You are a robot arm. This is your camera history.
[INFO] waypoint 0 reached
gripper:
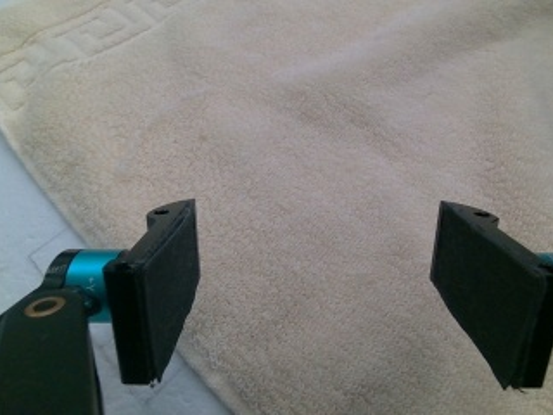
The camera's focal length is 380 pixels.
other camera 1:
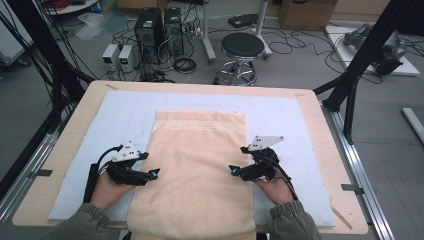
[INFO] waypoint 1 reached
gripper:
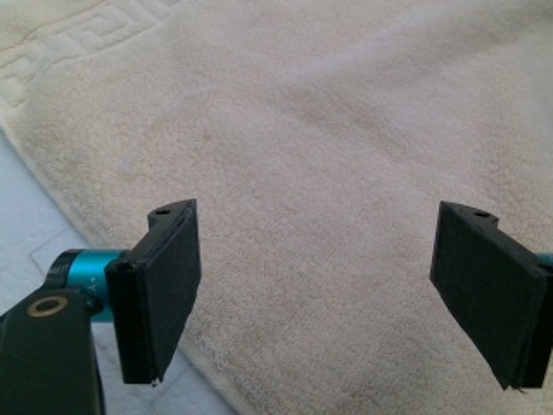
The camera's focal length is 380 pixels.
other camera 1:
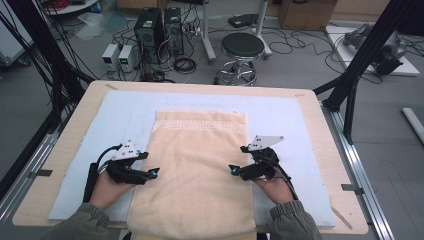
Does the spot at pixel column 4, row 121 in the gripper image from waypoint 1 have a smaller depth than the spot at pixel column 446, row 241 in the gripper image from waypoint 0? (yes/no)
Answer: no
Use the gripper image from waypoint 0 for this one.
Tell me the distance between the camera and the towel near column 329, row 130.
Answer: 6.7 in
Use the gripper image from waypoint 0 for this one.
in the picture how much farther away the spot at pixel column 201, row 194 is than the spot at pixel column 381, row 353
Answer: 1.3 in
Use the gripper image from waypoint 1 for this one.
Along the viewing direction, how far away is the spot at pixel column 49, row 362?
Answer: 2.0 in
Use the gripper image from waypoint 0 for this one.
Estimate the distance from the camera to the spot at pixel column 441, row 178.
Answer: 6.1 in
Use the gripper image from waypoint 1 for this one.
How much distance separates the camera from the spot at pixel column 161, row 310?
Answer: 3.0 in
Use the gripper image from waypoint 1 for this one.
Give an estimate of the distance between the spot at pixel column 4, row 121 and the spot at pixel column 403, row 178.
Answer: 7.1 in
